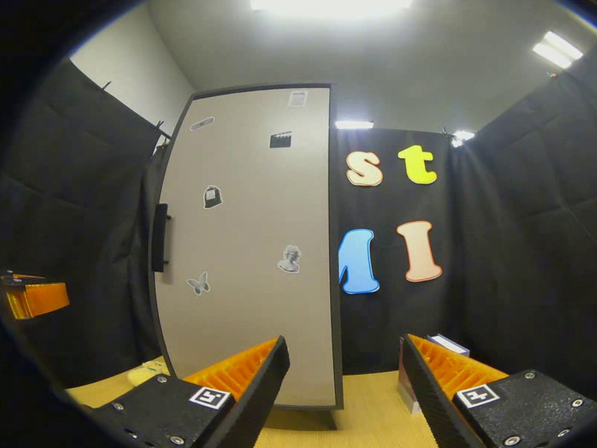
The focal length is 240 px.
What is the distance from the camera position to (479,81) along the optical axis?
4.544 feet

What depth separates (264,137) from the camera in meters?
0.45

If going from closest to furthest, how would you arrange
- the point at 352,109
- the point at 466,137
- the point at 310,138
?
the point at 310,138
the point at 466,137
the point at 352,109

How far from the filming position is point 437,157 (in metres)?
1.05

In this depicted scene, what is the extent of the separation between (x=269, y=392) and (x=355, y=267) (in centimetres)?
85.8

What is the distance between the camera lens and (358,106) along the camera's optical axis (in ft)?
7.74

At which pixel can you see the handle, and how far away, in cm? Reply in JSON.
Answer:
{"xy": [160, 236], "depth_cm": 41.5}

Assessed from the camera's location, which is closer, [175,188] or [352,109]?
[175,188]

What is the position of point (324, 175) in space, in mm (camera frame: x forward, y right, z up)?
(419, 46, 101)

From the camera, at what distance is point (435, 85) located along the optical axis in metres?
1.70

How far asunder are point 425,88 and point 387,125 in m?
0.85

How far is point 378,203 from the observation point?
101.0 cm

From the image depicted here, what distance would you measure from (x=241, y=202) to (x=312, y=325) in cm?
27.8

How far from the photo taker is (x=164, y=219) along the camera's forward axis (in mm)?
426

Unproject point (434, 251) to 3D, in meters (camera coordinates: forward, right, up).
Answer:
(0.873, 0.578, -0.134)

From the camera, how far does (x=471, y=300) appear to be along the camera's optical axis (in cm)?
73.3

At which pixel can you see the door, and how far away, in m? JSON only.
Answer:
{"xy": [247, 249], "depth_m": 0.405}

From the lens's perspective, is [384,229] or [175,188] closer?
[175,188]

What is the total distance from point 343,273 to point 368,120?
247.8cm
